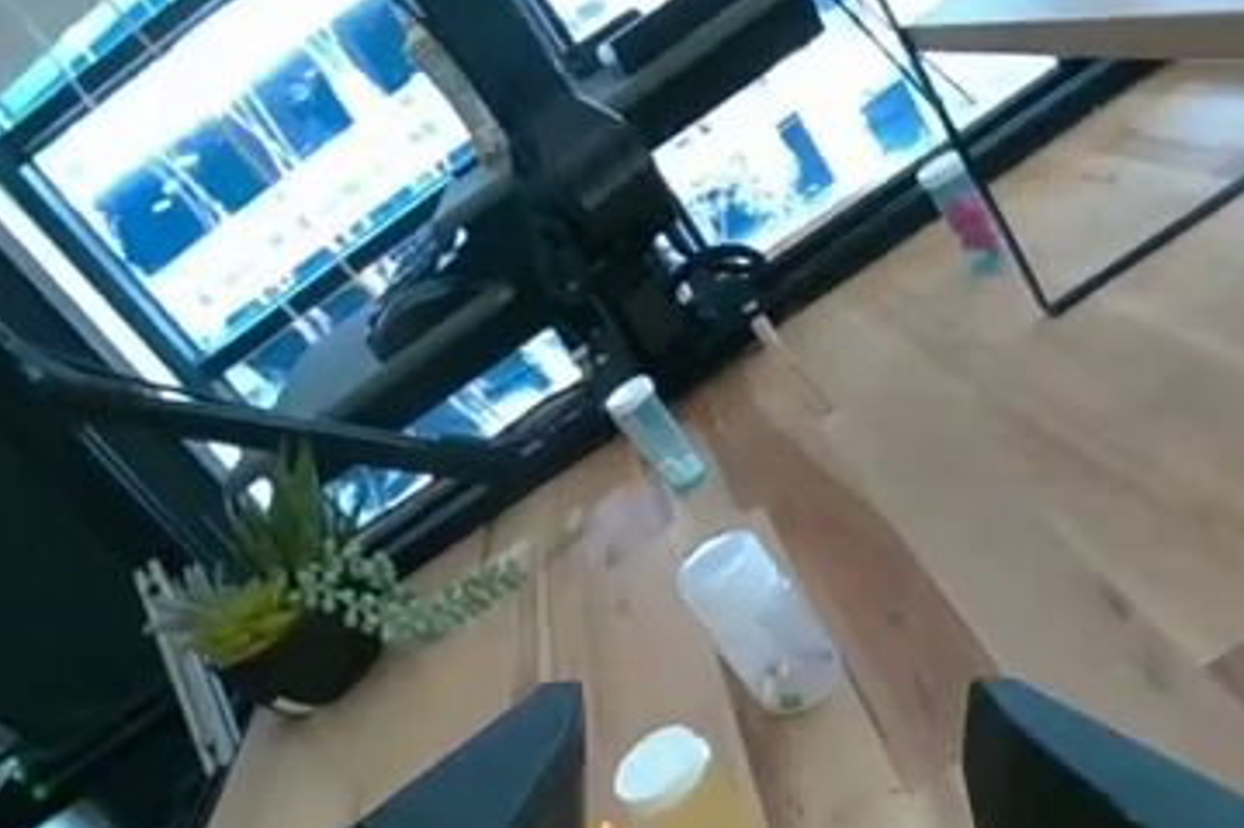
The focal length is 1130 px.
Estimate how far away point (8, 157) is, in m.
2.704
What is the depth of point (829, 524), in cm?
48.0
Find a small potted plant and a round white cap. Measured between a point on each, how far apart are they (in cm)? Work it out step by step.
Small potted plant: at (292, 618), depth ≈ 62.3 cm
Round white cap: at (660, 770), depth ≈ 30.0 cm
Offset in the image plane ≈ 21.3 cm
Depth offset = 62.3 - 30.0 = 32.3 cm
Distance = sqrt(offset in the image plane^2 + depth offset^2) = sqrt(21.3^2 + 32.3^2) = 38.7 cm
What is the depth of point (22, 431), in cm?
69.1
